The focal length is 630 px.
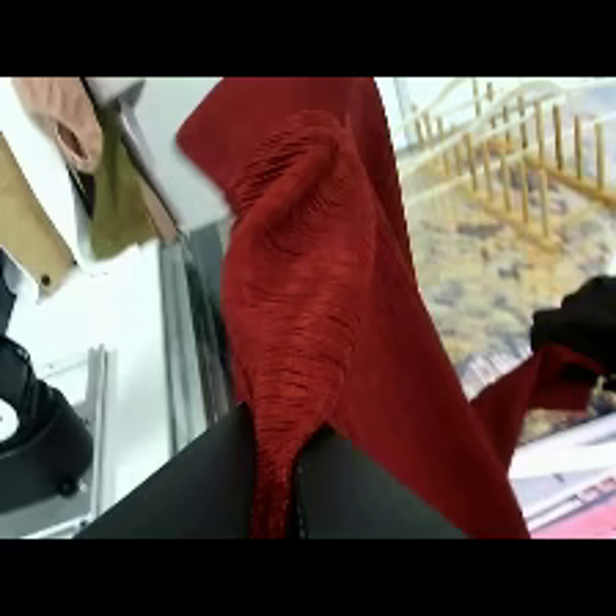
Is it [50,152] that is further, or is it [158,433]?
[50,152]

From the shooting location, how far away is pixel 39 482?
699mm

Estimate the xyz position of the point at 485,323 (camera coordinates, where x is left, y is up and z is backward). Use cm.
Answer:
(-24.4, 2.1, -70.2)

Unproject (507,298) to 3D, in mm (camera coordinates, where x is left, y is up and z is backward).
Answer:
(-276, 50, -722)

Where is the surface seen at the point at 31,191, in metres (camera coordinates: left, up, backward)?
(0.407, 0.262, -1.096)

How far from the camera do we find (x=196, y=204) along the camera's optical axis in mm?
1186

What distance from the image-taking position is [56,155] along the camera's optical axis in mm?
1058

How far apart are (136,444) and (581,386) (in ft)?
1.563

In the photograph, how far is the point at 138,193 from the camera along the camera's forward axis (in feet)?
3.745

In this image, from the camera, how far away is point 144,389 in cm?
82.2

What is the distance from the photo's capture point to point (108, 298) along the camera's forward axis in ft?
3.484

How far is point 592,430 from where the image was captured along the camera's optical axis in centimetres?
54.3

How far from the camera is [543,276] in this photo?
730mm

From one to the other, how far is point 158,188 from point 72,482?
0.627 meters

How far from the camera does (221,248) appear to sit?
1.074 metres

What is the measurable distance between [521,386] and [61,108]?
818mm

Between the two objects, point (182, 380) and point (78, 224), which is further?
point (78, 224)

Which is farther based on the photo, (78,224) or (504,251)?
(78,224)

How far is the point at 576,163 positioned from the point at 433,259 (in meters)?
0.266

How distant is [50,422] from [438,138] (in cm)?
78.3

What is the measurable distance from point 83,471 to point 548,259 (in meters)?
0.600
